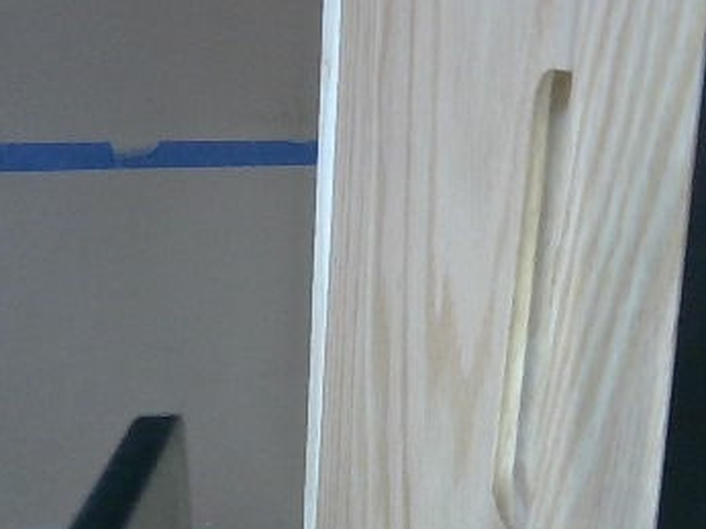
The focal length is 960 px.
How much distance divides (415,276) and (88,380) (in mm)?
137

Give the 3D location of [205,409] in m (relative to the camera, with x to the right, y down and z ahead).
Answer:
(-0.058, 0.057, 0.382)

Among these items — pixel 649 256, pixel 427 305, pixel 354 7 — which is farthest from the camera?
pixel 354 7

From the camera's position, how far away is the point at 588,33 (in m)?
0.208

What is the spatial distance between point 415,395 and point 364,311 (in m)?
0.043

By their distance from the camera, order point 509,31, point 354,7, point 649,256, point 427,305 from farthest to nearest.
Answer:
point 354,7 → point 427,305 → point 509,31 → point 649,256

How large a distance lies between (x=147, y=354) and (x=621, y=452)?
20.6cm

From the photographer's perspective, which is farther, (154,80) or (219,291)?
(219,291)

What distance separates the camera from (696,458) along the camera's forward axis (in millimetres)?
143

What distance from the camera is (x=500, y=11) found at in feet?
0.785

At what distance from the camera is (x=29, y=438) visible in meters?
0.358

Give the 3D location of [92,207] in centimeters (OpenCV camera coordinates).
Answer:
(-9.1, -2.0, 34.0)

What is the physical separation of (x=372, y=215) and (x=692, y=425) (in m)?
0.191

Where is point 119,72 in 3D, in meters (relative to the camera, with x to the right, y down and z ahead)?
(-0.080, -0.066, 0.329)

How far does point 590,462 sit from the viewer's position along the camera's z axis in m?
0.221

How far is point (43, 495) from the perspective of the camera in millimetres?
367

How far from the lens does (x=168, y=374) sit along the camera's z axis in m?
0.371

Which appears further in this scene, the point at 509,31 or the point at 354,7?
the point at 354,7

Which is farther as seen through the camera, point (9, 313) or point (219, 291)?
point (219, 291)

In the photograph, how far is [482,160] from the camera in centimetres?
25.4

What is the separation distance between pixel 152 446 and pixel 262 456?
0.269 meters

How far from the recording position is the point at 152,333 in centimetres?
36.3

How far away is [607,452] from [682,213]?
0.060m
